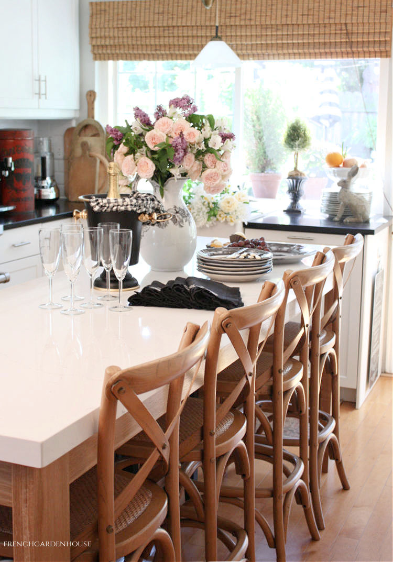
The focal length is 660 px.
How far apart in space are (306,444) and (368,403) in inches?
56.5

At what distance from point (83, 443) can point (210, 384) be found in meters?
0.44

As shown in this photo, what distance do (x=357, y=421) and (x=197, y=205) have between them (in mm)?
1460

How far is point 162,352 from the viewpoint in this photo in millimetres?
1514

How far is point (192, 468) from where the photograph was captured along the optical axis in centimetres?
202

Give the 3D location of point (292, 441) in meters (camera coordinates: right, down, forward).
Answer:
(0.37, 0.61, 2.50)

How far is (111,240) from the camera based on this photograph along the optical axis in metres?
1.83

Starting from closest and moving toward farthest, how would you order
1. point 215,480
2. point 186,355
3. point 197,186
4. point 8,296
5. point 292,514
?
point 186,355 < point 215,480 < point 8,296 < point 292,514 < point 197,186

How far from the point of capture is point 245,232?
3.75 metres

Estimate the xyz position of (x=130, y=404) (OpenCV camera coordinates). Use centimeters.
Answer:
(-11, 21, 112)

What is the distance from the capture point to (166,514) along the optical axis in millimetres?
1465

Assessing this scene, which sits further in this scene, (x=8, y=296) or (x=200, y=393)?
(x=200, y=393)

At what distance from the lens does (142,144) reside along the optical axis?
92.0 inches

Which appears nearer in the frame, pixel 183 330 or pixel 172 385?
pixel 172 385

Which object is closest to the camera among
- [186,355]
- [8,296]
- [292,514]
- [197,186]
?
[186,355]

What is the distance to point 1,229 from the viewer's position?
10.9ft

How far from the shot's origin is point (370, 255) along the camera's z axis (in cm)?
351

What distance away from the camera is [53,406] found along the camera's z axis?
1.18 m

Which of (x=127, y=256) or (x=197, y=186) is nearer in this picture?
(x=127, y=256)

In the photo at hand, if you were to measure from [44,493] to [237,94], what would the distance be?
12.1 feet

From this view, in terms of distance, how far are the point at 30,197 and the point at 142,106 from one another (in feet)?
3.76

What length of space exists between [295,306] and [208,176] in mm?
567

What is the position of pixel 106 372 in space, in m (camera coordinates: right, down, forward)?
(-0.15, 0.15, 1.10)
